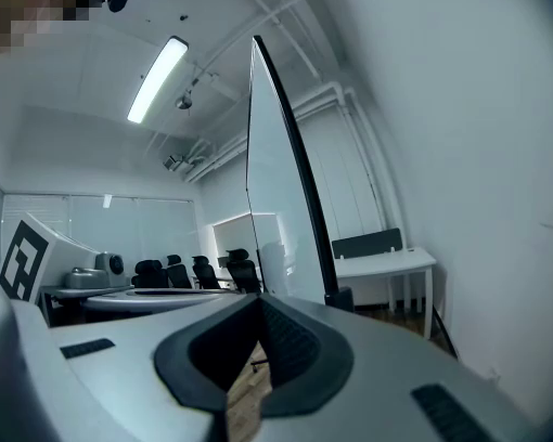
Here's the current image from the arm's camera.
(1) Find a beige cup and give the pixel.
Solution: not in view
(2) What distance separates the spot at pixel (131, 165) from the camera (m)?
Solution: 2.30
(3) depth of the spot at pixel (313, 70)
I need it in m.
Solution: 1.53
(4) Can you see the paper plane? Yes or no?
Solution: no
